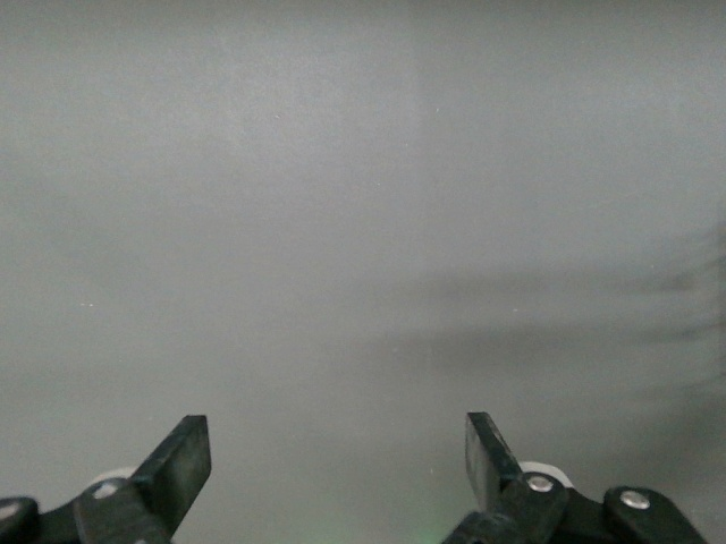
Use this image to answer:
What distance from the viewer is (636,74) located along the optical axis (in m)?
0.481

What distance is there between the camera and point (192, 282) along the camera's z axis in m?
0.546

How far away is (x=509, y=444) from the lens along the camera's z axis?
1.923 feet

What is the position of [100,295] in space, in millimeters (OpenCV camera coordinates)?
(-337, 23, 552)

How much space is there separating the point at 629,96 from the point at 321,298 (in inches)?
16.58

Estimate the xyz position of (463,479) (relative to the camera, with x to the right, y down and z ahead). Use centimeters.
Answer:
(13.3, 27.9, 60.0)

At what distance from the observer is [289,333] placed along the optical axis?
55.8 centimetres

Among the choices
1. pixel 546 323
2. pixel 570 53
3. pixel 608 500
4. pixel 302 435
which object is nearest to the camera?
pixel 608 500

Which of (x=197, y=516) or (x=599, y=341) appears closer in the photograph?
(x=599, y=341)

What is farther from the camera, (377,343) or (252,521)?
(252,521)

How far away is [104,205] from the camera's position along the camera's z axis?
52.7 centimetres

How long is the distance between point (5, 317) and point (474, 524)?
0.681 m

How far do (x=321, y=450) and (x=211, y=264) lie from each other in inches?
11.33

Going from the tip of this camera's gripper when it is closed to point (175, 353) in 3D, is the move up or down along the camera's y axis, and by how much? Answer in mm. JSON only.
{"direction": "down", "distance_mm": 37}

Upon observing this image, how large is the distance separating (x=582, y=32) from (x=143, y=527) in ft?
1.876

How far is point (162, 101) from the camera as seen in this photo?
49.9 centimetres

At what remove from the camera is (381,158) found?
1.664 feet

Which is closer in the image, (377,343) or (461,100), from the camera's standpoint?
(461,100)

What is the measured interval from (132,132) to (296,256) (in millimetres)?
238

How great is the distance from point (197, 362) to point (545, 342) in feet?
1.462

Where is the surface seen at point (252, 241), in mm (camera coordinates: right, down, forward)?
(-138, -42, 533)

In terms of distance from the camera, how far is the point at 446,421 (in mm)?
580

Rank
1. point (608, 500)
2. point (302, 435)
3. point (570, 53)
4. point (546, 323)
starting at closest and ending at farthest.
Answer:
point (608, 500)
point (570, 53)
point (546, 323)
point (302, 435)

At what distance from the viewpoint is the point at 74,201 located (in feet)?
1.726

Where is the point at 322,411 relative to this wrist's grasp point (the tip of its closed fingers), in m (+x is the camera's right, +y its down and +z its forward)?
(-0.048, 0.117, 0.417)

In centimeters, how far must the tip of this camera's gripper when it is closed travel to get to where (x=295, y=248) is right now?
38.9

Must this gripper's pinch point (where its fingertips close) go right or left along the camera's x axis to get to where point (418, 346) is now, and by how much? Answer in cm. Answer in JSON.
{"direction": "right", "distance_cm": 7.6}
